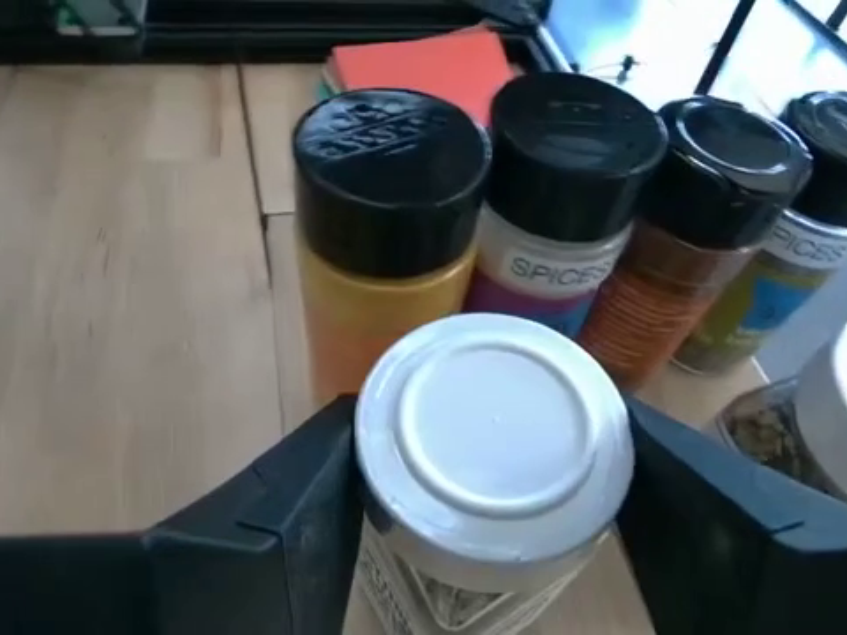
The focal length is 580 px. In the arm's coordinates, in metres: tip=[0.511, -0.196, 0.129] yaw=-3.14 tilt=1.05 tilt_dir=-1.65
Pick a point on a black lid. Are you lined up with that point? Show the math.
Black lid: at (392, 152)
Going straight down, the gripper lands at: (487, 417)
Error right in the image ≈ -0.022 m
Error up in the image ≈ 0.053 m
Image right, in the arm's axes = (cos(yaw), sin(yaw)) = (cos(-3.14), sin(-3.14)) = (-1.000, -0.002)
Image up, in the arm's axes = (-sin(yaw), cos(yaw)) = (0.002, -1.000)
Move = error right * image right + error up * image up = -0.022 * (-1.000, -0.002) + 0.053 * (0.002, -1.000) = (0.022, -0.053) m
New position = tip + move = (0.511, -0.196) + (0.022, -0.053) = (0.533, -0.249) m
Length of the move = sqrt(0.022^2 + (-0.053)^2) = 0.057 m
Lined up (within 0.02 m)? 0.057 >= 0.02, so no
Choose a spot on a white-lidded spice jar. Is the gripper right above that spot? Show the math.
White-lidded spice jar: at (494, 443)
Going straight down, the gripper lands at: (487, 417)
Error right in the image ≈ -0.002 m
Error up in the image ≈ -0.013 m
Image right, in the arm's axes = (cos(yaw), sin(yaw)) = (cos(-3.14), sin(-3.14)) = (-1.000, -0.002)
Image up, in the arm's axes = (-sin(yaw), cos(yaw)) = (0.002, -1.000)
Move = error right * image right + error up * image up = -0.002 * (-1.000, -0.002) + (-0.013) * (0.002, -1.000) = (0.002, 0.013) m
New position = tip + move = (0.511, -0.196) + (0.002, 0.013) = (0.513, -0.183) m
Length of the move = sqrt(0.002^2 + 0.013^2) = 0.013 m
Lined up (within 0.02 m)? 0.013 < 0.02, so yes
